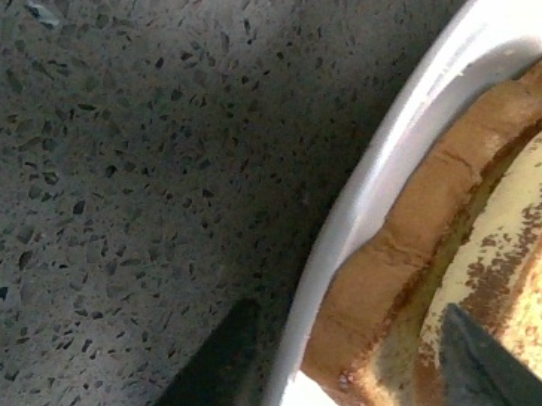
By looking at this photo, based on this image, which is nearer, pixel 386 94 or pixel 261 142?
pixel 261 142

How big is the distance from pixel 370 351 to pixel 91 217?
0.06 meters

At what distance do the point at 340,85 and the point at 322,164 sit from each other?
18 mm

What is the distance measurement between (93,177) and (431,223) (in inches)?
2.99

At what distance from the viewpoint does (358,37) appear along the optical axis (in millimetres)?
130

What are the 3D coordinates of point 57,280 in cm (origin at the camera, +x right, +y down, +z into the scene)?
(-3.5, 1.3, 9.8)

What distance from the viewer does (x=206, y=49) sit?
0.338 feet

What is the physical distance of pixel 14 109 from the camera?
8.3 cm

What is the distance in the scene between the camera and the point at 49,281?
97mm

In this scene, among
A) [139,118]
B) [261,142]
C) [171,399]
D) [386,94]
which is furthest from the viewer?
[386,94]

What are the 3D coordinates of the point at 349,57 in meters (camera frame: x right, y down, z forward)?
(0.017, -0.032, 0.130)

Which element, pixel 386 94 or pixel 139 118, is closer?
pixel 139 118

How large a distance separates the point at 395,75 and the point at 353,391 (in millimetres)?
75

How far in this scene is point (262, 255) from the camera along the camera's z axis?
5.21 inches

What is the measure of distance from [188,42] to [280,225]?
4.8 cm

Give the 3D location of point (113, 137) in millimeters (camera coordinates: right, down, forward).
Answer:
(-25, -11, 97)

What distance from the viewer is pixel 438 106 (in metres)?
0.14

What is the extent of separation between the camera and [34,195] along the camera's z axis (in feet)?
0.30

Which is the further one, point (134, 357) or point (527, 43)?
point (527, 43)

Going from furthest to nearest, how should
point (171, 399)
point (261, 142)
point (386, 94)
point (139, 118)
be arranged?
point (386, 94) → point (261, 142) → point (139, 118) → point (171, 399)

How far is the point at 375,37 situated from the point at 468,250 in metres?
0.05

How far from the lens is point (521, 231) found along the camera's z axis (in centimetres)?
11.9

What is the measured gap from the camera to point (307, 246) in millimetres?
143
